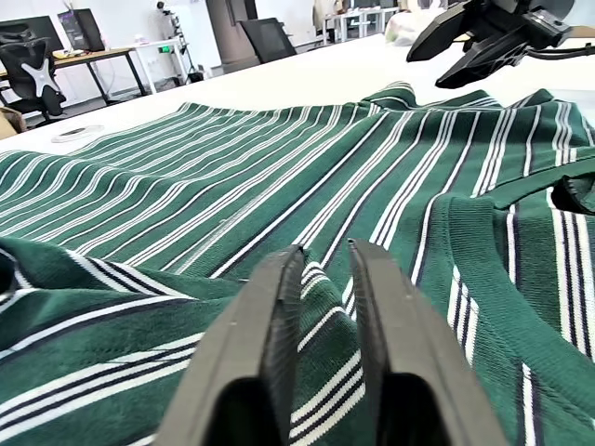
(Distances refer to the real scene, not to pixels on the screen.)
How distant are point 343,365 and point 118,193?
0.243 meters

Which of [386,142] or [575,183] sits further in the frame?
[386,142]

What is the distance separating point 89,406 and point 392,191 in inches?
7.74

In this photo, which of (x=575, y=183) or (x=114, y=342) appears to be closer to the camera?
(x=114, y=342)

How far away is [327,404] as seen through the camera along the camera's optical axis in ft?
0.307

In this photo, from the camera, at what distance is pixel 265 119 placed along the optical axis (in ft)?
1.315

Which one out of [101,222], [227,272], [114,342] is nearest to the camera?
[114,342]

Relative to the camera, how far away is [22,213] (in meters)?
0.239

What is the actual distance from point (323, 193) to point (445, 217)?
91mm

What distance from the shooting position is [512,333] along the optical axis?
109 mm

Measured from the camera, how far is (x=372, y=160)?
0.256 meters

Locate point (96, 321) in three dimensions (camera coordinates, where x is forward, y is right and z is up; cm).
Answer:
(10.8, -8.0, -3.2)

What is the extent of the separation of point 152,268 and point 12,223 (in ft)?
0.537

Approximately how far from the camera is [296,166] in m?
0.257

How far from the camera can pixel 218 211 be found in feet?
0.680

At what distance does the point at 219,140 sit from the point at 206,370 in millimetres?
348

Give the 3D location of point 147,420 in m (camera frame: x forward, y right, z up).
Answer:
(0.091, -0.051, -0.059)

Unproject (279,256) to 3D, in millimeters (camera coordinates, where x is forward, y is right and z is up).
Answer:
(87, -8, -6)

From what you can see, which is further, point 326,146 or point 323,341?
point 326,146

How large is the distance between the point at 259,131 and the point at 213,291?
0.944 ft

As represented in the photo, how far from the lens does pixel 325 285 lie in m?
0.121

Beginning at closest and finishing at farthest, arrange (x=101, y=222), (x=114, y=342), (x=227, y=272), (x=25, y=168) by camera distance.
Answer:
(x=114, y=342)
(x=227, y=272)
(x=101, y=222)
(x=25, y=168)

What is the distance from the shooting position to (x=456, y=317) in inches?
4.57
